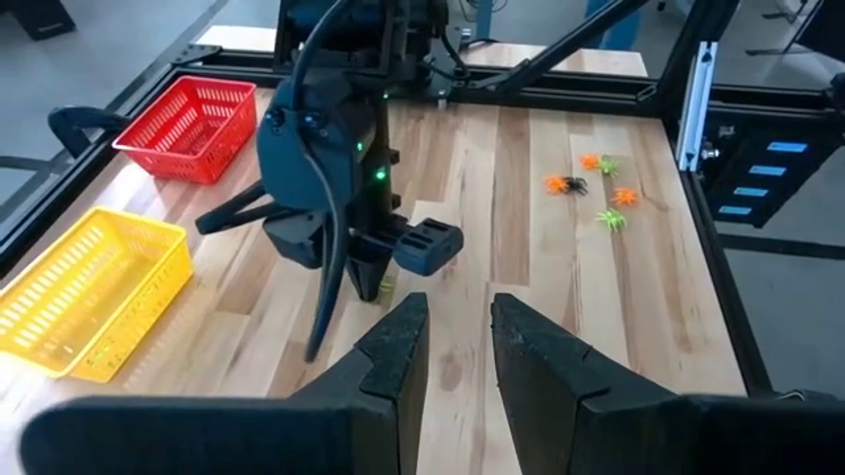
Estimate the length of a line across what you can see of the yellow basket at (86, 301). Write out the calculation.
Physical size: about 12.0 cm
Edges: (44, 252), (146, 332)
Size in the image = sqrt((146 - 44)^2 + (332 - 252)^2) = 130 px
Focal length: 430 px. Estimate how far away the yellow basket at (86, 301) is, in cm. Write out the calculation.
Distance = focal length * physical size / size in the image = 430 * 12.0 / 130 = 39.7 cm
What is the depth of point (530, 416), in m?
0.080
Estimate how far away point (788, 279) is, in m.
1.396
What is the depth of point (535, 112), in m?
0.613
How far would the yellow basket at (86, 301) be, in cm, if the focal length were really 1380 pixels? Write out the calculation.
Distance = focal length * physical size / size in the image = 1380 * 12.0 / 130 = 127.4 cm
